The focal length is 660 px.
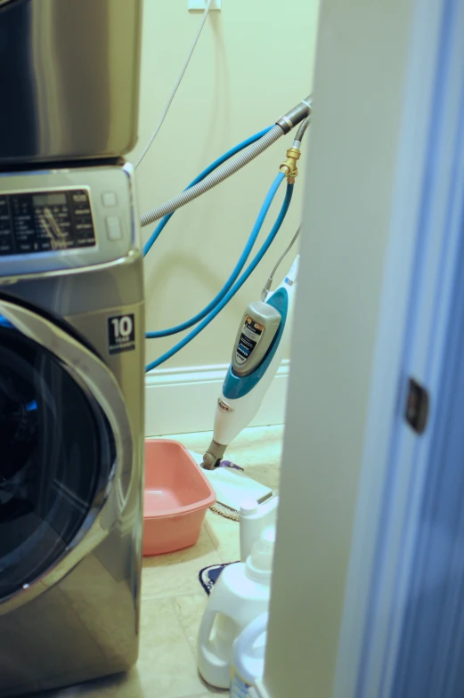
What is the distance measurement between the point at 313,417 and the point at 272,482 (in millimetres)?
1018

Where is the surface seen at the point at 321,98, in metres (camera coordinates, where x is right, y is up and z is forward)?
(0.08, 0.24, 0.63)

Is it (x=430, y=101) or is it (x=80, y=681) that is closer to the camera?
(x=430, y=101)

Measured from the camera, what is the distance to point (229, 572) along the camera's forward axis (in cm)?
108

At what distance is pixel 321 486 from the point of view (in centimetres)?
71

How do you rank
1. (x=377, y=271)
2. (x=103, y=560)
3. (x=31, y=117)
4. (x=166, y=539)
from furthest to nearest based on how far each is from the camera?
(x=166, y=539)
(x=103, y=560)
(x=31, y=117)
(x=377, y=271)

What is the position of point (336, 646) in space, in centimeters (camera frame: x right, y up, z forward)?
(11, -31, 70)

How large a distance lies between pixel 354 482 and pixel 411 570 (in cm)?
9

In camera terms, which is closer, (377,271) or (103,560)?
(377,271)

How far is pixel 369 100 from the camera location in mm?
559

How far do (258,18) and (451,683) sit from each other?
1462 mm

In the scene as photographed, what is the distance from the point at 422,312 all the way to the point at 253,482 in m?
1.18

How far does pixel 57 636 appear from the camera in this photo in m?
1.02

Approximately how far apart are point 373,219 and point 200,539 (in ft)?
3.58

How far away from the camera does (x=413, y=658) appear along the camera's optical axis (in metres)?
0.63

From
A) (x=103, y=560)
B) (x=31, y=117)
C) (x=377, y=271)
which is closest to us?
(x=377, y=271)

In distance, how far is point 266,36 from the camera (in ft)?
5.28

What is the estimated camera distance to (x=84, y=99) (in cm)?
77

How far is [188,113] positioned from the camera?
1.62 meters

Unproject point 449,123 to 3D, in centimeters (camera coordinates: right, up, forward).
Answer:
(15, 16, 47)

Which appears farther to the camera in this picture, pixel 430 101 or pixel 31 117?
pixel 31 117

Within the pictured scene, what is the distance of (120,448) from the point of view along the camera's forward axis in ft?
3.01

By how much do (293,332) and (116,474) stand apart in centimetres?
36
